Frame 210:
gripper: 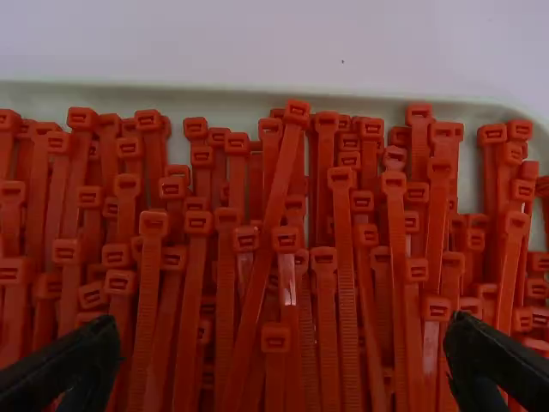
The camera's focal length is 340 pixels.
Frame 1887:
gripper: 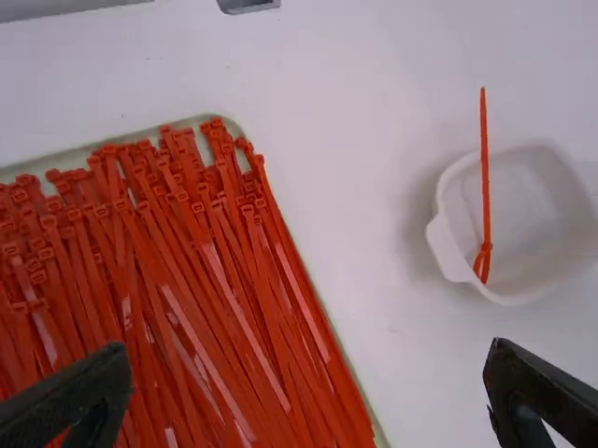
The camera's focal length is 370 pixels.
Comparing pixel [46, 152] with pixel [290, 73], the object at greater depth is pixel [290, 73].
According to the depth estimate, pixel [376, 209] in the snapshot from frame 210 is 12.6 cm from the camera.
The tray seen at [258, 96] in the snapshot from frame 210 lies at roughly 13.7 cm from the camera.
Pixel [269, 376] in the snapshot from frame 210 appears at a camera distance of 10.8 cm.
